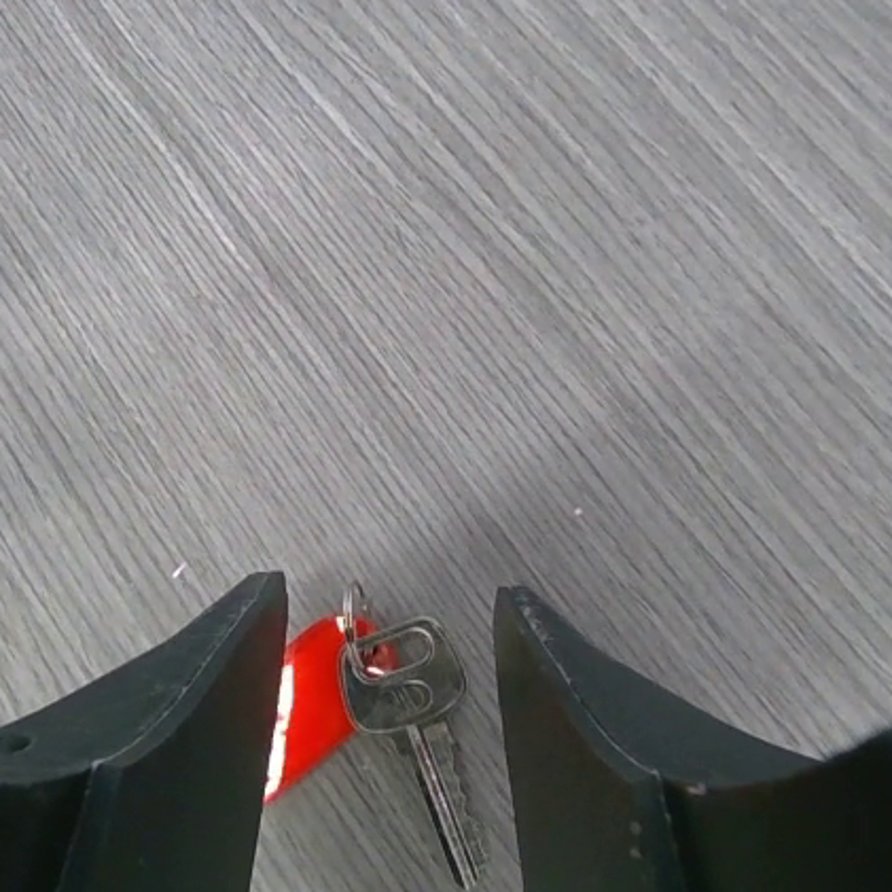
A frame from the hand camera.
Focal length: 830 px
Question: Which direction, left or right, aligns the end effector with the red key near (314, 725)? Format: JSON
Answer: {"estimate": "left"}

